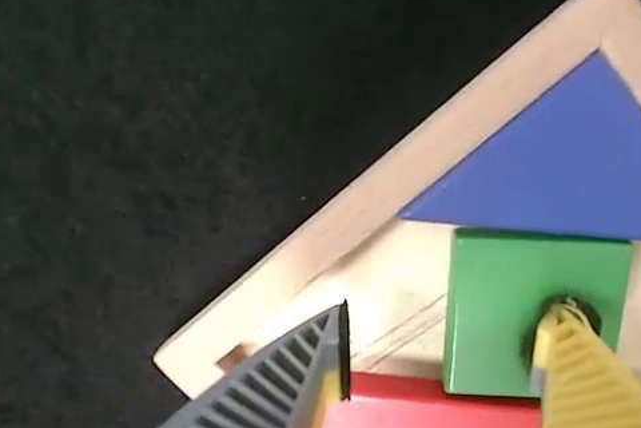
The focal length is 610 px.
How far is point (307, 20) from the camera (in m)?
0.114
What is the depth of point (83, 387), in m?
0.142
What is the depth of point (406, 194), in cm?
12.0
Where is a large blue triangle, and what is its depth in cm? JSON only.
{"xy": [581, 165], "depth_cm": 11.6}
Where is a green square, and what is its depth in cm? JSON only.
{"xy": [504, 273], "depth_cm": 12.4}
